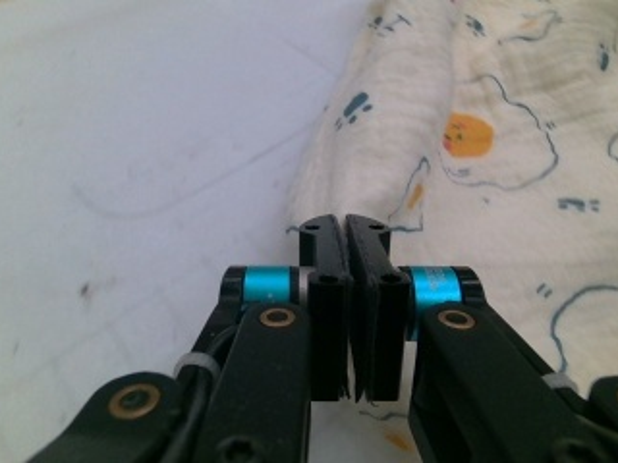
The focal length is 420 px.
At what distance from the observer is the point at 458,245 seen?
6.36 inches

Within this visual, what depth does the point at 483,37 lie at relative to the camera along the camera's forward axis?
23.3 cm

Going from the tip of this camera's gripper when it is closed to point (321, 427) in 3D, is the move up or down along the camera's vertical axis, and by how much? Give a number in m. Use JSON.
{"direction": "down", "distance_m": 0.042}

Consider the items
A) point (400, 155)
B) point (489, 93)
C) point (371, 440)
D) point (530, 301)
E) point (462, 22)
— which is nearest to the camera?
point (371, 440)

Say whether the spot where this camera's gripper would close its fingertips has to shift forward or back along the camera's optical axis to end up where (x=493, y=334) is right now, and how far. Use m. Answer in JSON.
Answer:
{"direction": "back", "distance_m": 0.045}

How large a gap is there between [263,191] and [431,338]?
4.72 inches

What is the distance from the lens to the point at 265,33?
0.253m

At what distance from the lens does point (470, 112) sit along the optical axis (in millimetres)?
205

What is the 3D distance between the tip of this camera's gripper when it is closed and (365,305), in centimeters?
3.2

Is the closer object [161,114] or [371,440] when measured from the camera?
[371,440]

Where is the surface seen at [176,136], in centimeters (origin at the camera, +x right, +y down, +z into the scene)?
(-6.3, -4.5, 19.6)

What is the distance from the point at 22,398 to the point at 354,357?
0.347ft

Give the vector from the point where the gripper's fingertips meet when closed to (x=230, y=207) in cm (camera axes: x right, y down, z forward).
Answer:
(-4.0, -1.6, 5.9)

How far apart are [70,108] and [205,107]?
6.9 centimetres

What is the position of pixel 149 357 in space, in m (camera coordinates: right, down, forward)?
(-0.051, 0.041, 0.133)

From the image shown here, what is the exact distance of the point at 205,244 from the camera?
16.0 centimetres

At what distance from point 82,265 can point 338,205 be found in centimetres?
9.8

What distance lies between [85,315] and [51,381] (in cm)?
2.3

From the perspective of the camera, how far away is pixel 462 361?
62mm

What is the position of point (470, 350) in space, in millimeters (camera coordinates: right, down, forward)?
(25, 18, 64)

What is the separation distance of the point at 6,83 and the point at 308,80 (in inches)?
6.42

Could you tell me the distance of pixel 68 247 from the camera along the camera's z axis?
15.7 centimetres

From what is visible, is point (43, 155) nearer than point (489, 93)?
Yes

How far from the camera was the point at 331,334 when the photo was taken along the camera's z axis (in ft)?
0.263

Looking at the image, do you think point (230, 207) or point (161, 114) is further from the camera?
point (161, 114)

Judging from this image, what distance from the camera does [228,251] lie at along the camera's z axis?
0.520ft

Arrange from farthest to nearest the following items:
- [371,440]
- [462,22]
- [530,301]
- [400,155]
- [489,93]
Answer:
[462,22] > [489,93] > [400,155] > [530,301] > [371,440]
